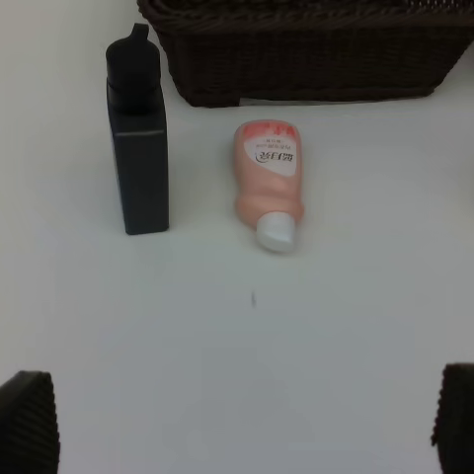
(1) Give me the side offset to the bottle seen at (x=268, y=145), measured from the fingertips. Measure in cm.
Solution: right: 2.8 centimeters
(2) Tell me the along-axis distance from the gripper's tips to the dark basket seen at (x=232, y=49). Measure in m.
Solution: 0.390 meters
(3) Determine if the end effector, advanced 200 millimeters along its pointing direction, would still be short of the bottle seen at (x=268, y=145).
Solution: yes
